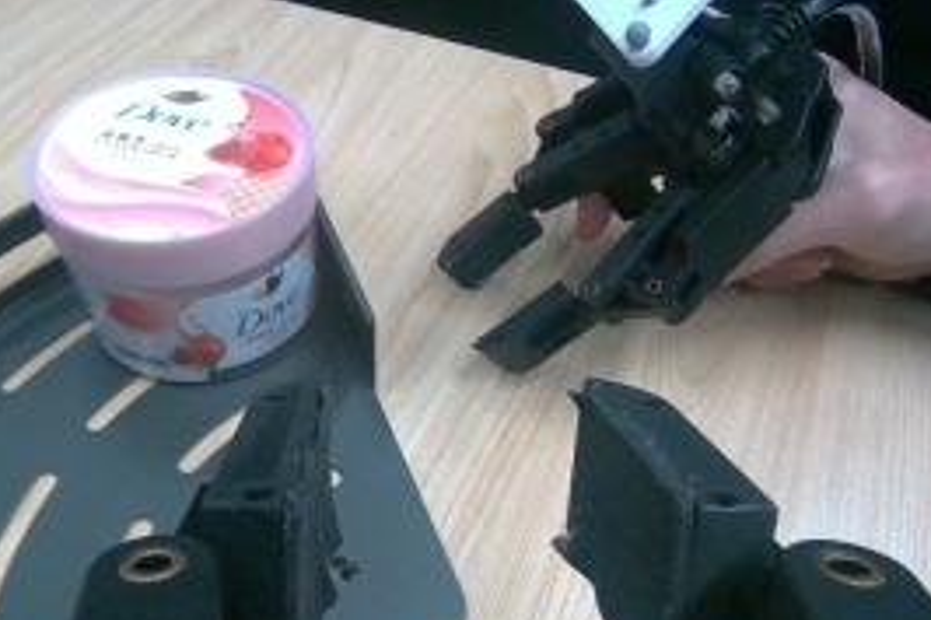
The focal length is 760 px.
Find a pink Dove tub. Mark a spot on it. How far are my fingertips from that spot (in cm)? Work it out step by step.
Where the fingertips would meet: pixel (453, 430), depth ≈ 11.2 cm
Pink Dove tub: pixel (169, 159), depth ≈ 25.3 cm
Ahead = object depth − fingertip depth = 25.3 − 11.2 = 14.1 cm
Right of the fingertips ≈ -8.2 cm
Down from the fingertips ≈ -8.8 cm
Straight-line distance = √(ahead² + right² + down²) = √(14.1² + (-8.2)² + (-8.8)²) = 18.5 cm
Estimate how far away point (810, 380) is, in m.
0.295
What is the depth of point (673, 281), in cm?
23.8
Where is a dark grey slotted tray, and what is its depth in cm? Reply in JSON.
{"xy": [22, 453], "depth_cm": 26.9}
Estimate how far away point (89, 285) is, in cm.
25.5
